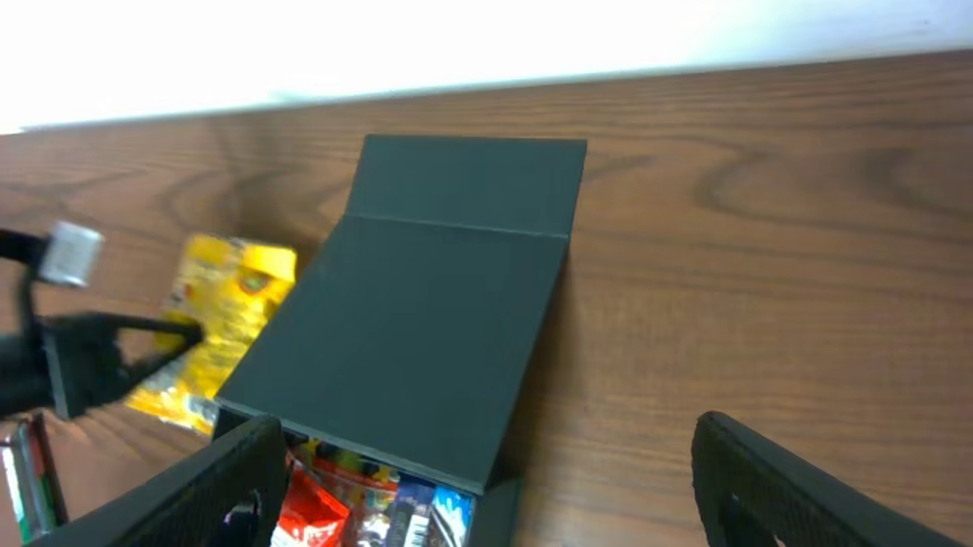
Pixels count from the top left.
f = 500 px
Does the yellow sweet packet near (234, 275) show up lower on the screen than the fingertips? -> No.
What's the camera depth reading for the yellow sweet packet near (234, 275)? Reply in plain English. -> About 41.3 centimetres.
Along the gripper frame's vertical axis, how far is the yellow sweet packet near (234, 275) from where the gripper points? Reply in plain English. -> Shift 10.4 centimetres down.
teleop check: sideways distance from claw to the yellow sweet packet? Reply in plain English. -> Approximately 21.0 centimetres to the left.
